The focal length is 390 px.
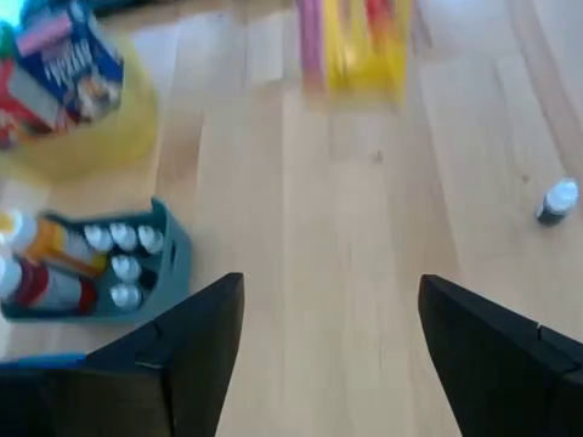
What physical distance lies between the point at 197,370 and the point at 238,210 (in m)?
0.311

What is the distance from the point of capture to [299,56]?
0.444 metres

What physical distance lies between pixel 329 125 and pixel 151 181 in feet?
0.650

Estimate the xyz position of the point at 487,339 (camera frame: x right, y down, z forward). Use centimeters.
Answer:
(3.7, 2.3, 7.4)

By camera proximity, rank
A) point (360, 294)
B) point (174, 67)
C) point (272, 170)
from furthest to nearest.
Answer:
point (174, 67)
point (272, 170)
point (360, 294)

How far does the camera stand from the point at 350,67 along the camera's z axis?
0.393 meters

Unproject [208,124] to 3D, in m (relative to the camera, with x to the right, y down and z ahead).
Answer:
(-0.092, -0.104, 0.436)

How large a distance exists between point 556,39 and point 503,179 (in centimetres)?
16.1

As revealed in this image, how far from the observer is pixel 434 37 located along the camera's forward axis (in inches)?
15.98

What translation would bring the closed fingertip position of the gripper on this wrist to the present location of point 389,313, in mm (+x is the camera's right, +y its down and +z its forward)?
(65, 54, 194)

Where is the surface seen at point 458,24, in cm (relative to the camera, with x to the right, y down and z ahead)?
(17.3, -20.1, 40.5)

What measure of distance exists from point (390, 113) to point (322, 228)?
0.440 feet

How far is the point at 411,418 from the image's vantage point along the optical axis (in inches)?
10.63

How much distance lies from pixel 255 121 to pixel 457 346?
1.205 ft

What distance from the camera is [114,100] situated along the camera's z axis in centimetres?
42.9

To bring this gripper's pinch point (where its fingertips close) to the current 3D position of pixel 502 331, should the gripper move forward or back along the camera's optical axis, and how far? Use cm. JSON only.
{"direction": "back", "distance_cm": 3.9}

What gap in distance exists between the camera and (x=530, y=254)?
0.295m

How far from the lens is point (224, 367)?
87 mm

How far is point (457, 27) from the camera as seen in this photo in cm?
40.4

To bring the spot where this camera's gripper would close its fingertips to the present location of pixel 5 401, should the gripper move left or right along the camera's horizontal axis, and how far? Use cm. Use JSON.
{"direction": "left", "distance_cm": 3.7}

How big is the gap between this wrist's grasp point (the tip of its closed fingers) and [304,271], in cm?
22.7

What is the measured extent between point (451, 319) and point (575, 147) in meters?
0.316

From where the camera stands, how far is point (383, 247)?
1.071 ft

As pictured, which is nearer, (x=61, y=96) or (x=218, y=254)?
(x=218, y=254)

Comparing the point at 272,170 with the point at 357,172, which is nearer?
the point at 357,172

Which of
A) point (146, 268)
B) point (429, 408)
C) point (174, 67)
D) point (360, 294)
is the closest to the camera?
point (429, 408)

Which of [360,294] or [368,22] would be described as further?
[368,22]
